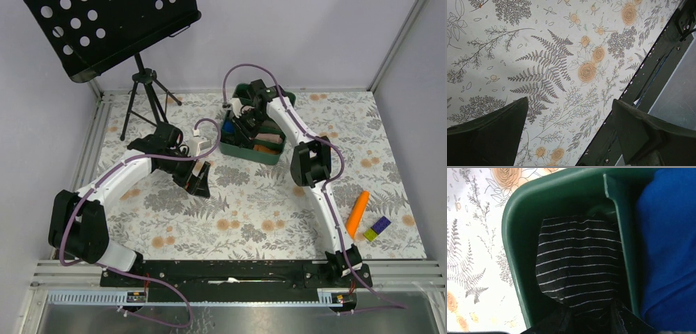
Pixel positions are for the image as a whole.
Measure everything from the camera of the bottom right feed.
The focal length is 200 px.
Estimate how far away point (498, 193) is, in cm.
21.3
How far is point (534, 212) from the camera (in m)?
0.112
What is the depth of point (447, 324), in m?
0.342
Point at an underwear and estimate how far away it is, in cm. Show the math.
Position in the image: (578, 258)
Edges: (541, 292), (612, 299)
Size in pixels = √((612 - 541)² + (299 - 292)²) = 71 px
Real size ≈ 3.9 cm
Distance from the camera = focal length × real size / size in pixels = 200 × 3.9 / 71 = 11.0 cm
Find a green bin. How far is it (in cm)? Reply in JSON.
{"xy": [516, 229], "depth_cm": 11.0}
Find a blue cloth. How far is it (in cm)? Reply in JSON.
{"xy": [692, 243], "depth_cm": 8.9}
